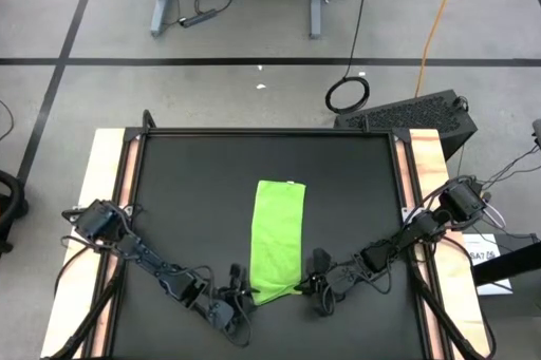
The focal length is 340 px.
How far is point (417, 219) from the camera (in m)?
0.69
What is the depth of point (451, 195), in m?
0.67
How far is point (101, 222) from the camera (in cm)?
67.1
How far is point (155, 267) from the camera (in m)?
0.72
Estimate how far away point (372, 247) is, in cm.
80.7
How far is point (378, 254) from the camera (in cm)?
79.7
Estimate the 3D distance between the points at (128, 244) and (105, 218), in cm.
7.1
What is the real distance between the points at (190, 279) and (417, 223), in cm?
51.7
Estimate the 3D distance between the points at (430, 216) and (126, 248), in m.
0.61
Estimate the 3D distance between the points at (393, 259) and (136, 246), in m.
0.58
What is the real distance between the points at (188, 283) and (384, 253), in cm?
46.2
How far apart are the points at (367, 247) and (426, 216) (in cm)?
18.1
